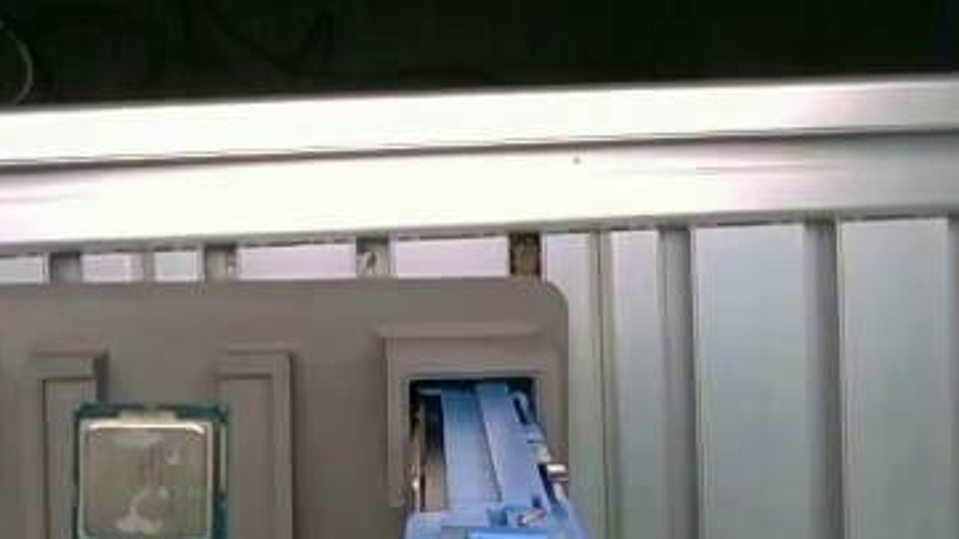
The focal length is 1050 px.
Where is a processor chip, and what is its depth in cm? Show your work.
Pixel: (150, 460)
Edges: (79, 478), (219, 481)
Apparent size = √((219 − 79)² + (481 − 478)²) = 140 px
Actual size ≈ 3.4 cm
Distance from the camera = focal length × actual size / apparent size = 1050 × 3.4 / 140 = 25.5 cm
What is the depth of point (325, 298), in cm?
27.0
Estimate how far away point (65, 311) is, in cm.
26.6
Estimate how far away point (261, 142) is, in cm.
27.4
